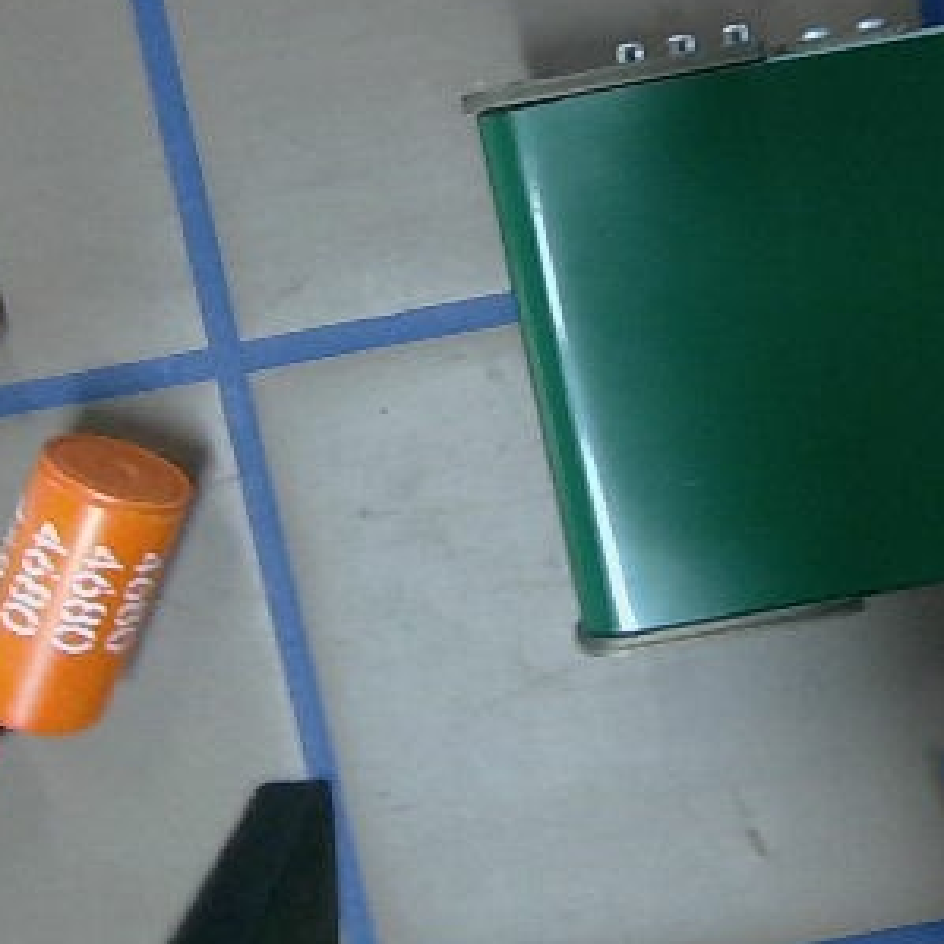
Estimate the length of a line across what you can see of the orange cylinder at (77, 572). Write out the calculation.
Actual size ≈ 8.8 cm
Edges: (19, 727), (126, 444)
Size in pixels = √((126 − 19)² + (727 − 444)²) = 303 px
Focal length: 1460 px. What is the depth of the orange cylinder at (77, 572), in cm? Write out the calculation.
Distance from the camera = focal length × actual size ÷ size in pixels = 1460 × 8.8 ÷ 303 = 42.4 cm
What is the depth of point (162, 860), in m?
0.489
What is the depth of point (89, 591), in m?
0.429
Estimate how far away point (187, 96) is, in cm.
45.1
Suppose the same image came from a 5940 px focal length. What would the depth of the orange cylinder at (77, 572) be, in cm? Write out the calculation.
Distance from the camera = focal length × actual size ÷ size in pixels = 5940 × 8.8 ÷ 303 = 172.5 cm
